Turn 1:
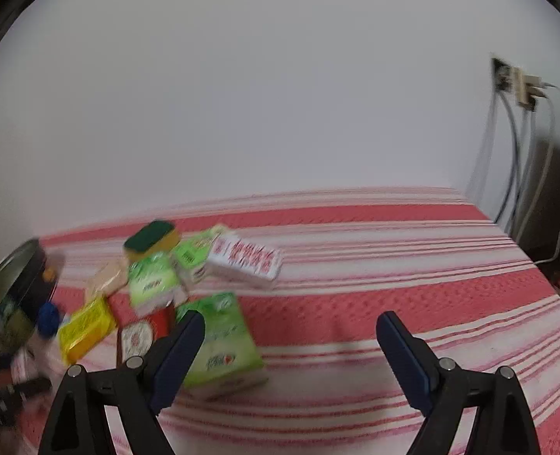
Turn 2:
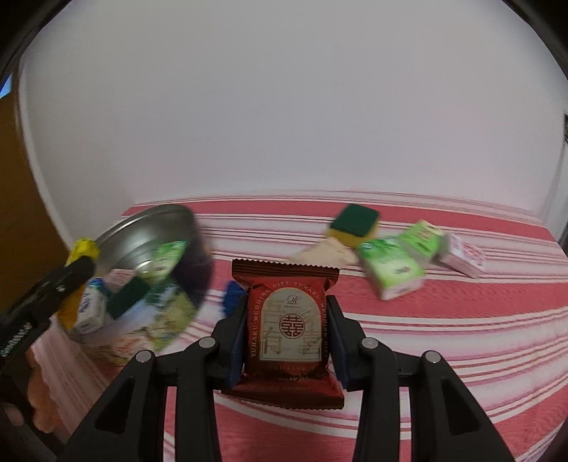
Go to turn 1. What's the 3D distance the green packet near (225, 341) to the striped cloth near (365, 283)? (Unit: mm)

145

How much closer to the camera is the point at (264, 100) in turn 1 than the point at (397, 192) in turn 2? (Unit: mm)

63

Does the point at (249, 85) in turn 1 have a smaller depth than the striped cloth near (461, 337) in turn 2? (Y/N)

N

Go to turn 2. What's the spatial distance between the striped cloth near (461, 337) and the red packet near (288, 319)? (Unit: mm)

199

